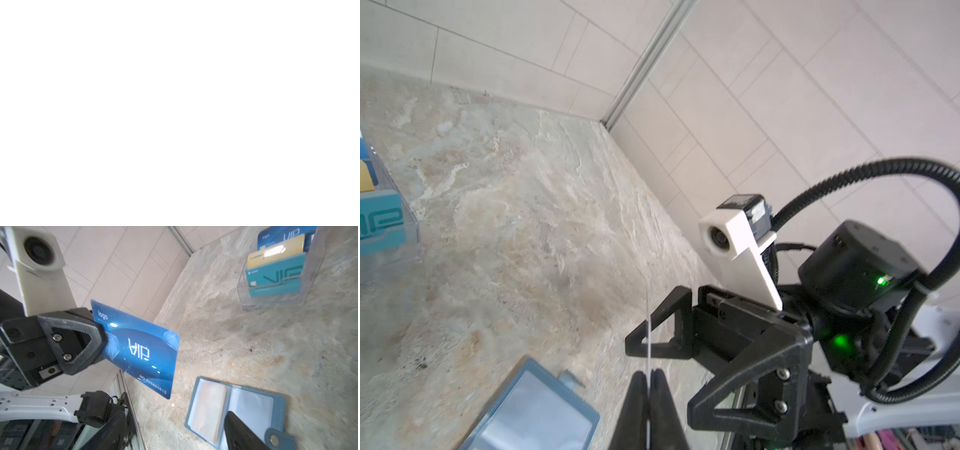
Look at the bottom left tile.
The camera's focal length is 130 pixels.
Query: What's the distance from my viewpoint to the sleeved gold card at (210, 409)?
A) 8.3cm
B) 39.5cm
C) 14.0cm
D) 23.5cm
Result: D) 23.5cm
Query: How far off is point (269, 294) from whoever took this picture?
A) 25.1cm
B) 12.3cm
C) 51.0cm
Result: A) 25.1cm
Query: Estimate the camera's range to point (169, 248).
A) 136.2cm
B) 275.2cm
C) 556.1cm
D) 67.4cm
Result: D) 67.4cm
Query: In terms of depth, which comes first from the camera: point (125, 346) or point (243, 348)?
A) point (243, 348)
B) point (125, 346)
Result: B) point (125, 346)
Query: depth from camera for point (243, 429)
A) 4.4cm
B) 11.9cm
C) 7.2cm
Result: C) 7.2cm
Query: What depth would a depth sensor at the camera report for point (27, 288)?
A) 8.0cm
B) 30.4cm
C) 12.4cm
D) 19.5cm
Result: C) 12.4cm
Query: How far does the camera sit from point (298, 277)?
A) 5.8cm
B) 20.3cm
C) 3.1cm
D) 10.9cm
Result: B) 20.3cm
